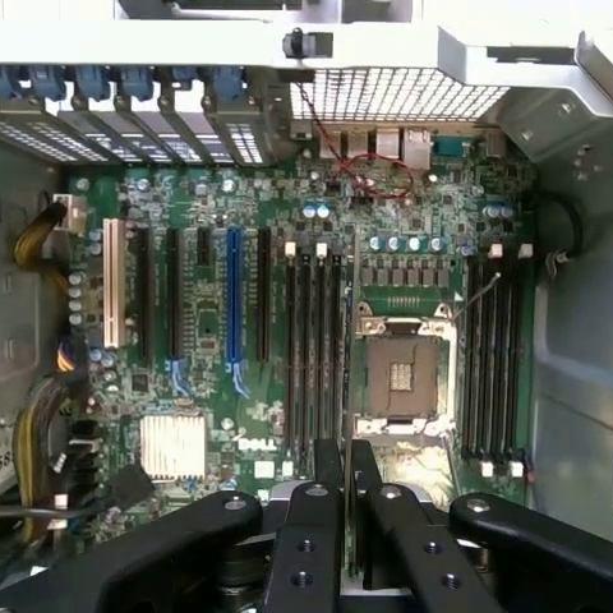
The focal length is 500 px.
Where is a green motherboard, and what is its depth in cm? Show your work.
Location: (294, 309)
Edges: (87, 354), (530, 318)
Span in pixels = √((530 - 87)² + (354 - 318)²) = 444 px
Actual span ≈ 30.7 cm
Depth = focal length · actual span / span in pixels = 500 · 30.7 / 444 = 34.6 cm
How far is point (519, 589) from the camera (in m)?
0.095
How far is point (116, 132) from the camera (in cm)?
27.0
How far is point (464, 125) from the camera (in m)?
0.311
